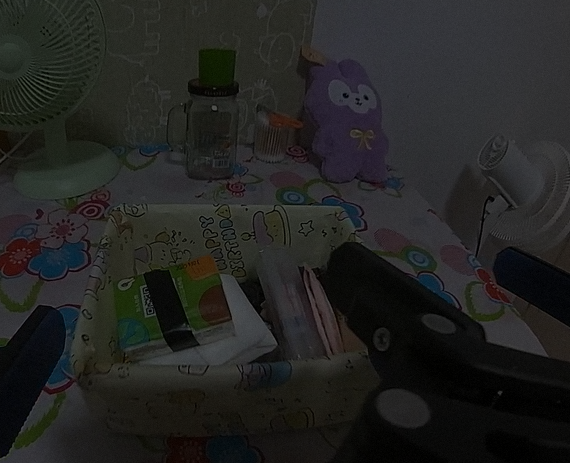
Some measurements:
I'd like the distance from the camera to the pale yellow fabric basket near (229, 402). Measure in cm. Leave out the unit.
18.7
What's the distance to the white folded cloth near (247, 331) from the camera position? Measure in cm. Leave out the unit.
23.2
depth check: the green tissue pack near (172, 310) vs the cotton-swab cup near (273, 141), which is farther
cotton-swab cup
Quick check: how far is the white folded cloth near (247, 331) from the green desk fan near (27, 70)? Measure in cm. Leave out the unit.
34.6
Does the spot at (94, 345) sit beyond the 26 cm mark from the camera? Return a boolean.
False
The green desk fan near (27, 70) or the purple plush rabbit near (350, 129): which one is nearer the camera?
green desk fan
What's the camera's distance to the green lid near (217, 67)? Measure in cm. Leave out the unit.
44.6
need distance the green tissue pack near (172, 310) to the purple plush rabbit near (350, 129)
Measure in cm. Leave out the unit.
43.5
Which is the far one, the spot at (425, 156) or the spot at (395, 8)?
spot at (425, 156)
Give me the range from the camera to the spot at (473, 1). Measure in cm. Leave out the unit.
60.0
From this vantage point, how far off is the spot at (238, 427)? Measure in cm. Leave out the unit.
21.7
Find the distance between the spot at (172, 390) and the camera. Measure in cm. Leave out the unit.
16.4
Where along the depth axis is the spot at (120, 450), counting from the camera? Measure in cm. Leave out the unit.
20.2
